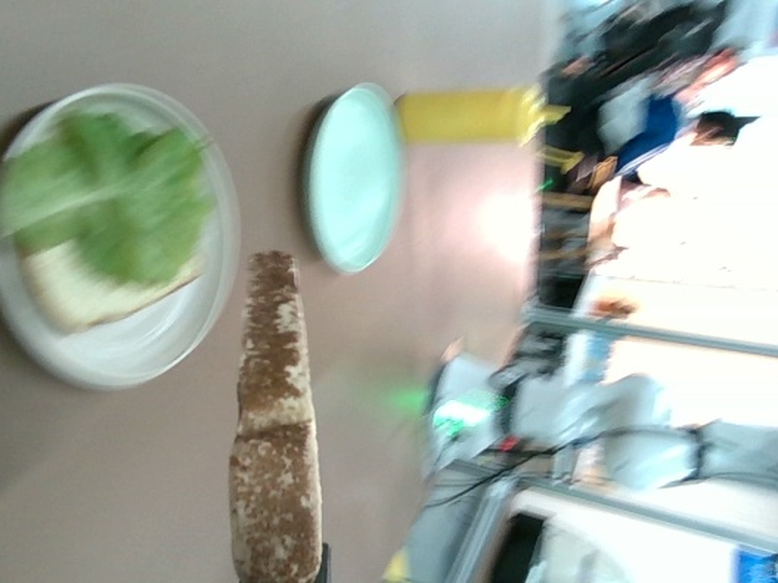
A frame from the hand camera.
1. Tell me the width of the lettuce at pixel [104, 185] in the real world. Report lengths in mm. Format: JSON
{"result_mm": 103}
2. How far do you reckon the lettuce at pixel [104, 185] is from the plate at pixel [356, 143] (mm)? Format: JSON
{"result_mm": 387}
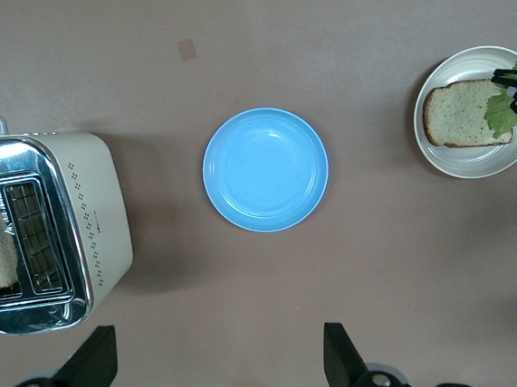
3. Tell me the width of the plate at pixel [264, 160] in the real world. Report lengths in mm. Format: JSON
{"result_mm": 200}
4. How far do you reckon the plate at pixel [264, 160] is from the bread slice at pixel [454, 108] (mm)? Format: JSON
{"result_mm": 303}
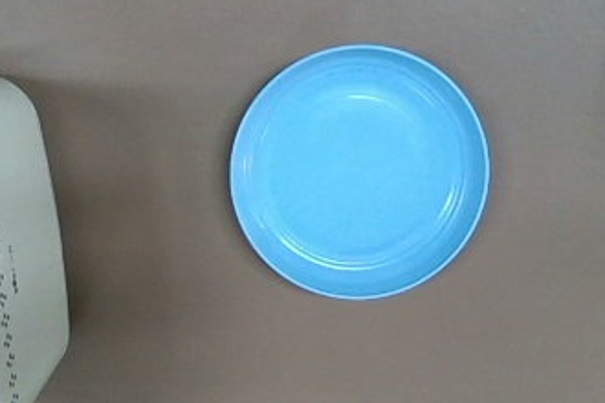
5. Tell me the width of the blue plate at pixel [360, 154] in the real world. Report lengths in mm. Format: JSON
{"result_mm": 201}
